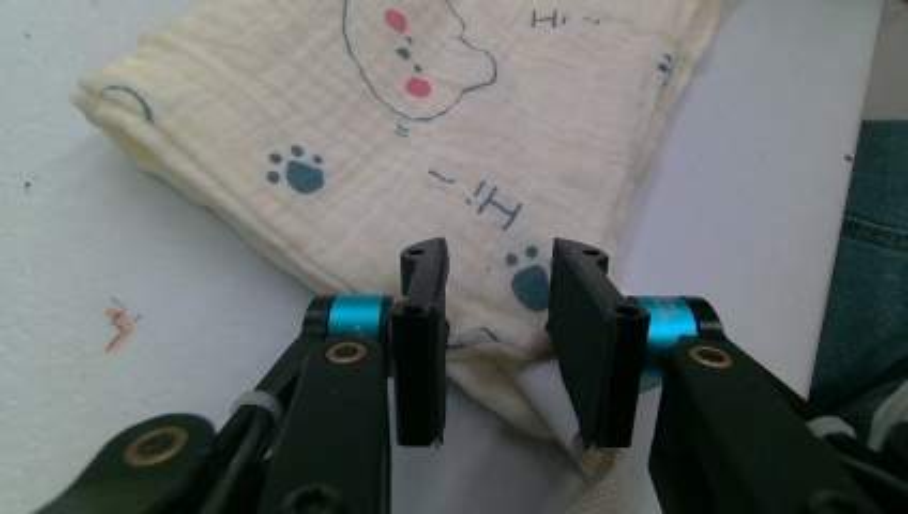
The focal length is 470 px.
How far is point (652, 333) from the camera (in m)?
0.077
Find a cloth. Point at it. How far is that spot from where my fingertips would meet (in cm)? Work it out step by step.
Where the fingertips would meet: at (496, 283), depth ≈ 11.2 cm
Cloth: at (373, 125), depth ≈ 13.4 cm
Ahead = object depth − fingertip depth = 13.4 − 11.2 = 2.2 cm
Right of the fingertips ≈ -3.3 cm
Down from the fingertips ≈ -4.4 cm
Distance = √(ahead² + right² + down²) = √(2.2² + (-3.3)² + (-4.4)²) = 5.9 cm
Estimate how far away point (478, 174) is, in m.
0.131
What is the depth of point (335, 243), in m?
0.102
